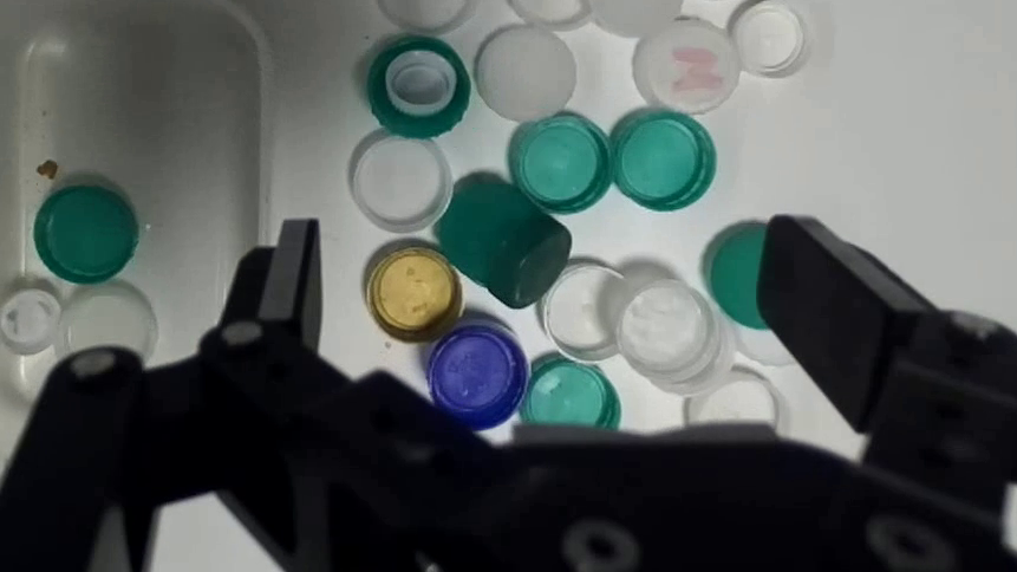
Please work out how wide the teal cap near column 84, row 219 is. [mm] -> around 40 mm
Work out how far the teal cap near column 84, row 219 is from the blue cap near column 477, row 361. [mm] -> around 167 mm
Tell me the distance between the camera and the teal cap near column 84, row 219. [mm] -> around 343 mm
